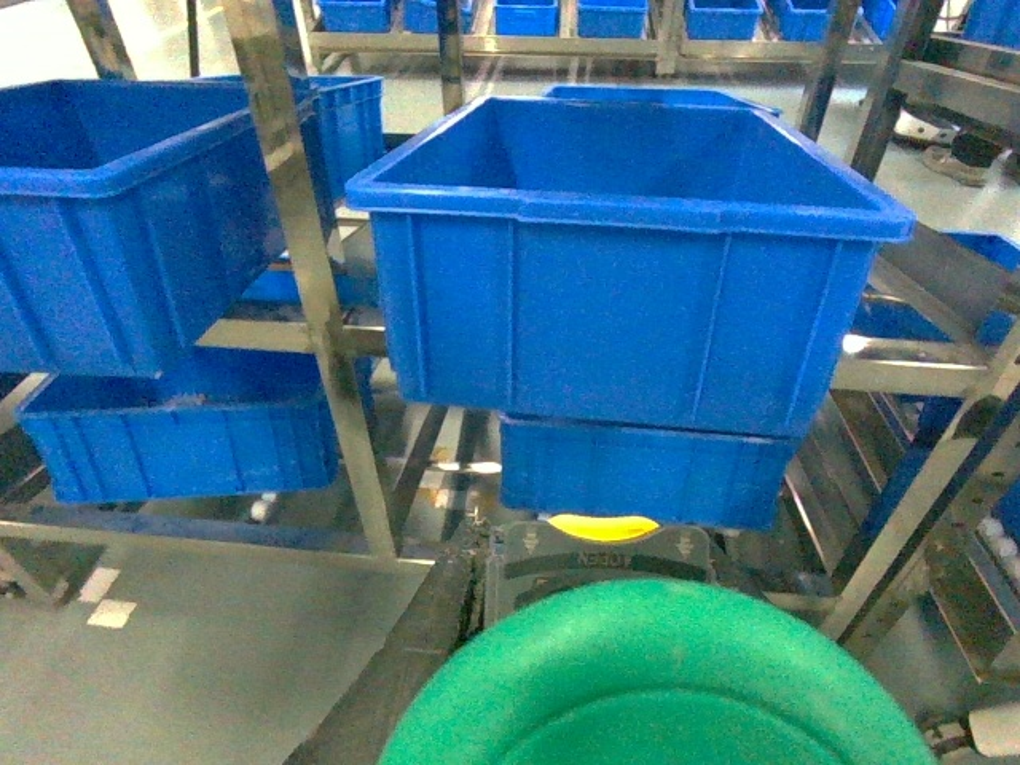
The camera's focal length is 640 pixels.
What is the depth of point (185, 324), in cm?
56.2
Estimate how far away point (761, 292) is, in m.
0.422
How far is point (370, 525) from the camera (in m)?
0.879
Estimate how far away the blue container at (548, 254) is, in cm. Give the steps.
Physical size ~ 32.6 cm
Edges: (375, 240), (865, 280)
Apparent size = sqrt((865 - 375)**2 + (280 - 240)**2) = 492 px
Distance = focal length * physical size / apparent size = 640 * 32.6 / 492 = 42.4 cm
